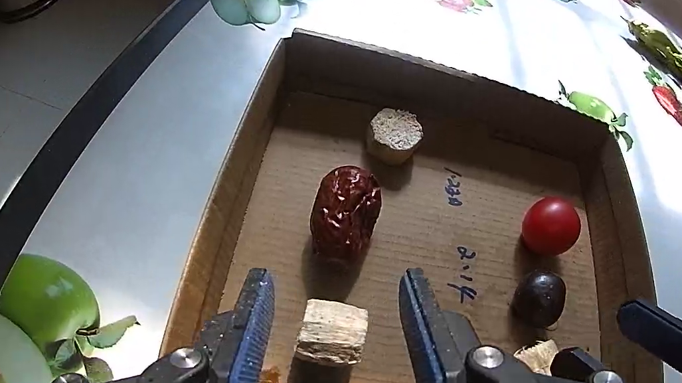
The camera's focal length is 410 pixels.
(1) With 12 o'clock as straight ahead, which is closer to the direction of the dark round fruit at (539, 298) for a viewer in front of the camera looking back at it: 3 o'clock or 9 o'clock?
Solution: 9 o'clock
(2) After exchanging the two side halves of this picture, would the right half contain the dark round fruit at (539, 298)?
Solution: no
(3) Scanning the photo from the right edge inward, does the red tomato at (550, 225) show up earlier than the red jujube?
Solution: yes
(4) If you extend the line from the red jujube through the red tomato at (550, 225) beyond the red tomato at (550, 225), does it keep heading right or left horizontally?
Solution: right
(5) Suppose a haze effect is added that grows stronger toward the bottom of the picture; which of the red jujube or the dark round fruit at (539, 298) looks hazier?
Solution: the dark round fruit
(6) Scanning the photo bottom row first and moving up, which gets encountered later, the dark round fruit at (539, 298) or the red jujube?
Solution: the red jujube
